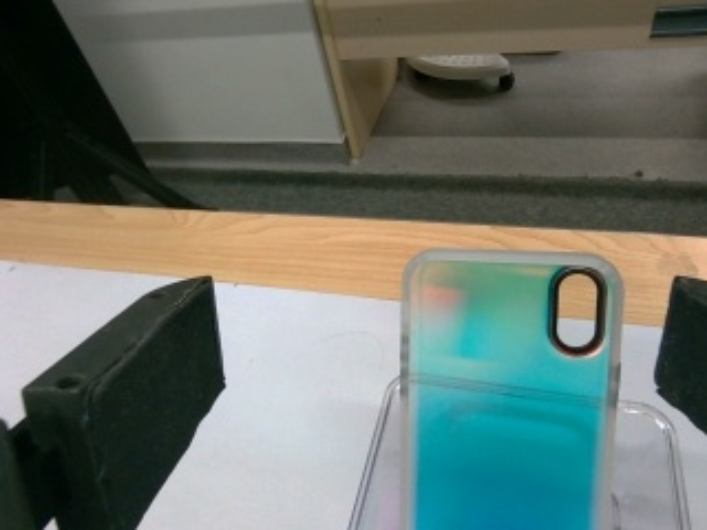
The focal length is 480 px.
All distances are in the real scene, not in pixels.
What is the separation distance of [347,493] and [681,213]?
49.69 inches

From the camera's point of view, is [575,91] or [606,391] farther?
[575,91]

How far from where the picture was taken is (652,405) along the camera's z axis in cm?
22.6

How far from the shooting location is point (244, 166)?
167.5 cm

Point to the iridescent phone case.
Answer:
[509, 387]

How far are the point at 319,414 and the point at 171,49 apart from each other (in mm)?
1461

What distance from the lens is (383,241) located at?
37.6cm

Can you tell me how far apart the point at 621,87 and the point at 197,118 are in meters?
1.434

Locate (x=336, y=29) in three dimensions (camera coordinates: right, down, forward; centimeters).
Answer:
(-4.1, -62.4, 127.5)

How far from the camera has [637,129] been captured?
4.587 ft

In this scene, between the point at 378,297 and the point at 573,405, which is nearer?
the point at 573,405

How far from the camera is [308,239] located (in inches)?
15.70

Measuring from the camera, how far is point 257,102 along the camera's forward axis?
4.889 feet

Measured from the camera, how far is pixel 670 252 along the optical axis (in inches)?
12.15

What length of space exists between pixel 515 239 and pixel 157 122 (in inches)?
63.08

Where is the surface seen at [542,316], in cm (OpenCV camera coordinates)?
(6.5, 1.8, 15.9)

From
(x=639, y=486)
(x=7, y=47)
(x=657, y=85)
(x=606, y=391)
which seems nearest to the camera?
(x=606, y=391)

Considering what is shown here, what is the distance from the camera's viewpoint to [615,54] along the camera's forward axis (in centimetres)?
172.9
